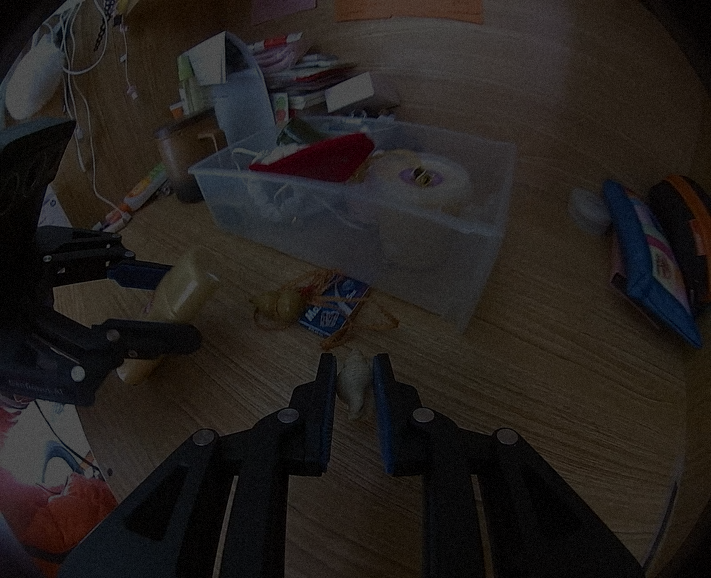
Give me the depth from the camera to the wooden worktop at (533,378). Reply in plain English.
Approximately 0.135 m.
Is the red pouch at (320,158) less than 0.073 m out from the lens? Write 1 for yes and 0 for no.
0
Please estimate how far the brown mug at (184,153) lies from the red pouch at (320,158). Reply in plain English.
About 0.225 m, straight-line.
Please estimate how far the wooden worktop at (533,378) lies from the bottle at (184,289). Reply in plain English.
About 0.202 m.
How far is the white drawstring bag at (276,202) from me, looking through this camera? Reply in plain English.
0.173 m, roughly.
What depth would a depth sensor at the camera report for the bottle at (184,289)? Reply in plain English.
The camera is 0.120 m from the bottle at (184,289).
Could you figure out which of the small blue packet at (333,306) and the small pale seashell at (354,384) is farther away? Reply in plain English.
The small blue packet sits farther back.
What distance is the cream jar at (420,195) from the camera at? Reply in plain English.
The depth is 0.147 m.
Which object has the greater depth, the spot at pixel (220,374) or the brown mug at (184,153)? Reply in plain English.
The brown mug at (184,153) is the more distant one.
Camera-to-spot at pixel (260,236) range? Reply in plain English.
It's roughly 0.222 m from the lens.
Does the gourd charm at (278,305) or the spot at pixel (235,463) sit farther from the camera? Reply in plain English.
It's the gourd charm at (278,305).
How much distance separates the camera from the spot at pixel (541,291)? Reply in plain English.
About 0.178 m from the camera.
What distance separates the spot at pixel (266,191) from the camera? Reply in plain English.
The spot at pixel (266,191) sits about 0.169 m away.
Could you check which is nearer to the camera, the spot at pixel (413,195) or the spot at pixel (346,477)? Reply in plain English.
The spot at pixel (346,477).
